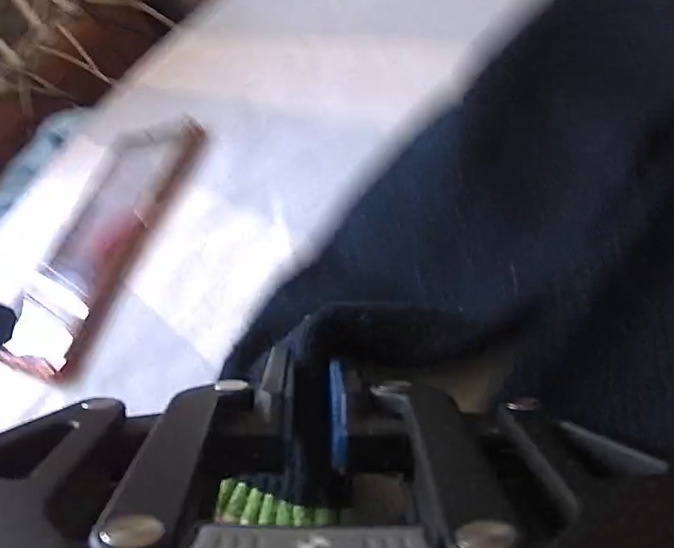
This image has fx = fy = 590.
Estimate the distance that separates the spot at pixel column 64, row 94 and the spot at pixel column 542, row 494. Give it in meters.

0.666

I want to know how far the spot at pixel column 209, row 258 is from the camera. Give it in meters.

0.267

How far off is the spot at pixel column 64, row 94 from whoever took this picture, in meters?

0.600

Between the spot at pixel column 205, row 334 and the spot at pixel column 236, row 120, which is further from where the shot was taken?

spot at pixel column 236, row 120

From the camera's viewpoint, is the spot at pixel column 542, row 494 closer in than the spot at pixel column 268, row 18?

Yes.

